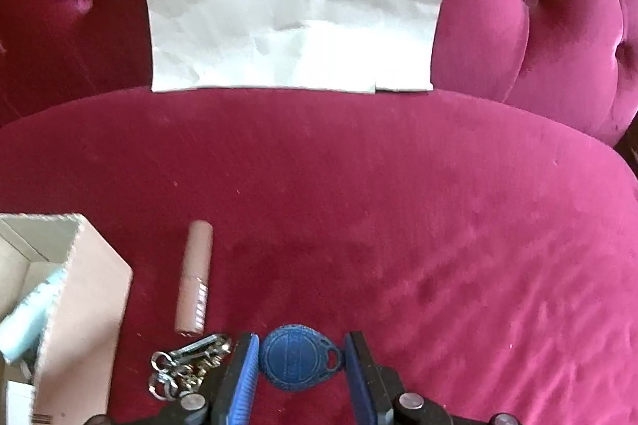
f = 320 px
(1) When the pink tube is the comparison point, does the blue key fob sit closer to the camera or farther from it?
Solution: Closer.
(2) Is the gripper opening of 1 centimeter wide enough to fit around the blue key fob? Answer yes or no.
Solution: No.
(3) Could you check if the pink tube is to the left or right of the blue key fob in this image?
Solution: Left.
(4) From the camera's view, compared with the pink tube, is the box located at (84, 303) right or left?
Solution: Left.
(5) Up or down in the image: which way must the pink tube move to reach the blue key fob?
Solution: Down.
